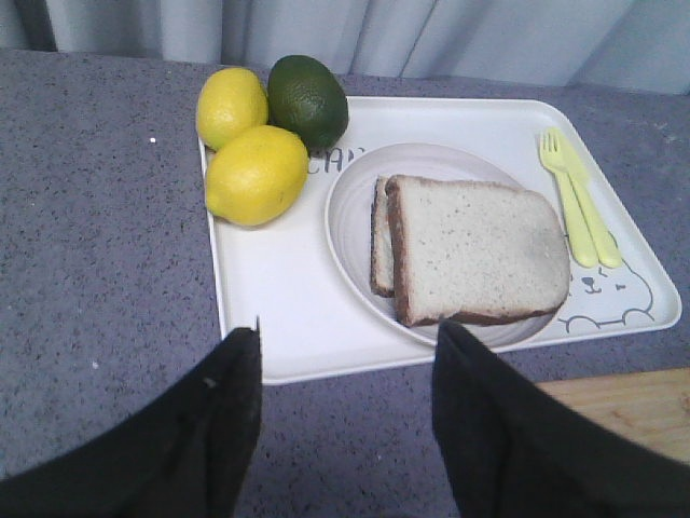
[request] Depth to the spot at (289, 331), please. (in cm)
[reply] Approximately 36.0 cm
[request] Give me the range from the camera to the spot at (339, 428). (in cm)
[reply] Approximately 32.9 cm
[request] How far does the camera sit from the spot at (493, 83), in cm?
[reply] Approximately 60.0 cm
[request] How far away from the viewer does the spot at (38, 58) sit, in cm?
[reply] Approximately 45.2 cm
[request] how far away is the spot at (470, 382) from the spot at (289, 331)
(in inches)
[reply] Approximately 10.9 in
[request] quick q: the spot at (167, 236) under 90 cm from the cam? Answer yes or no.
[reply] Yes
